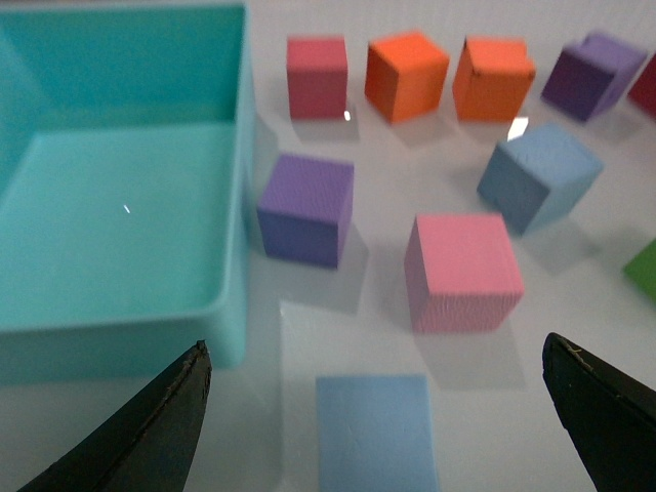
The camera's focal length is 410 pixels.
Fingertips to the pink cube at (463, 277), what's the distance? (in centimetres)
16.6 cm
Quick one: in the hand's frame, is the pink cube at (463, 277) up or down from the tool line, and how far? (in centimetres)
6.9 cm down
